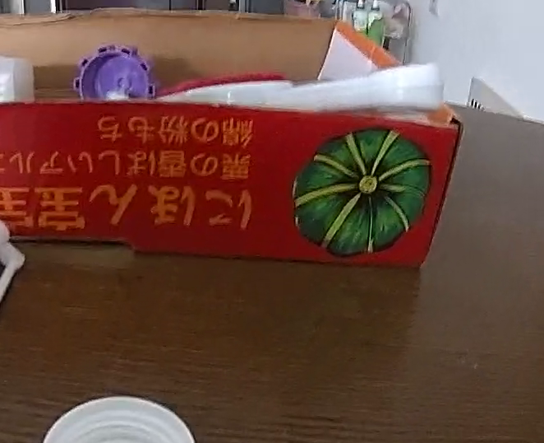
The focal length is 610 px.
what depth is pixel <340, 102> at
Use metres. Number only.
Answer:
0.213
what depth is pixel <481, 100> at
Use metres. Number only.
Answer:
1.349
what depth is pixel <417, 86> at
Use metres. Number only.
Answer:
0.184
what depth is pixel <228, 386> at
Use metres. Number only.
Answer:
0.195
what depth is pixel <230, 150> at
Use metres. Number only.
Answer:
0.235
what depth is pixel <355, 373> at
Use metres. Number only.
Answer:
0.209
